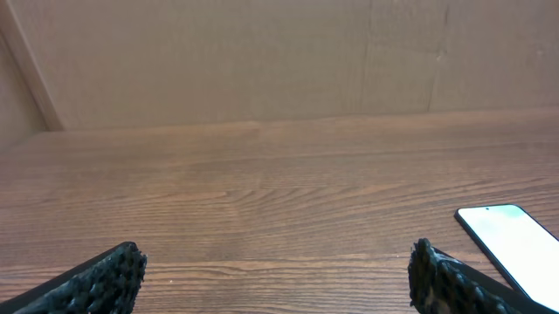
Query: How big is the sideways gap from the hand to the phone, and which way in mm? A rough figure will do. Positive means left.
Result: -242
Query: Along the gripper's forward direction, how far do the fingertips have left to the phone in mm? A rough figure will do.
Result: 148
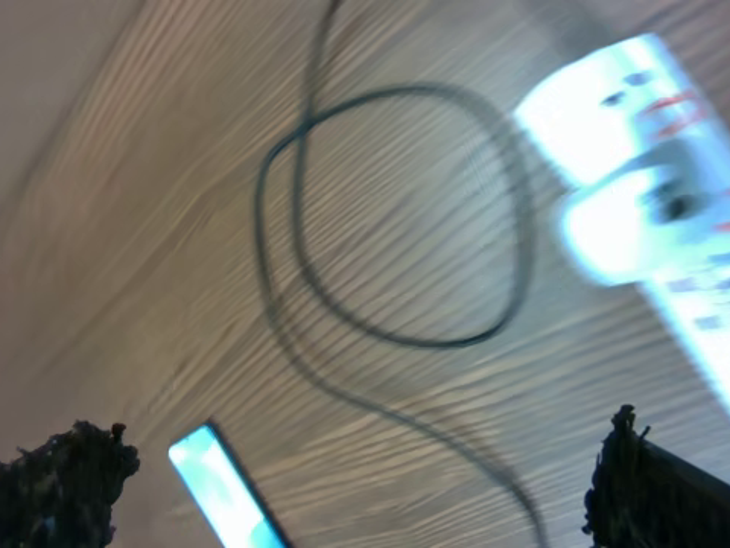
Query: How big is the sideways gap from the hand to the phone, and which way in mm? A rough figure will do. Use signs: + is left.
Result: +124
Query: Along the gripper's forward direction, how far do the fingertips have left to the phone in mm? A rough figure will do.
Result: 254
